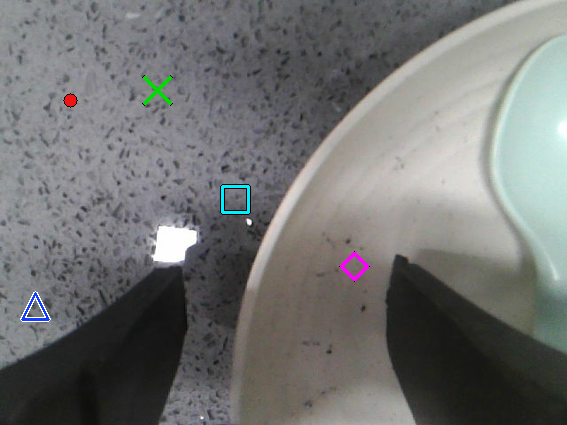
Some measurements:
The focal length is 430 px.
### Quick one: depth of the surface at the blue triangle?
14 cm

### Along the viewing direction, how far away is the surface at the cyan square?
13 cm

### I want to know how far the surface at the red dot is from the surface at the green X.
3 cm

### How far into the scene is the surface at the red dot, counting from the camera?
13 cm

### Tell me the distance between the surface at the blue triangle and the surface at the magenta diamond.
10 cm

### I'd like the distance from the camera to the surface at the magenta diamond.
13 cm

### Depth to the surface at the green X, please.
13 cm

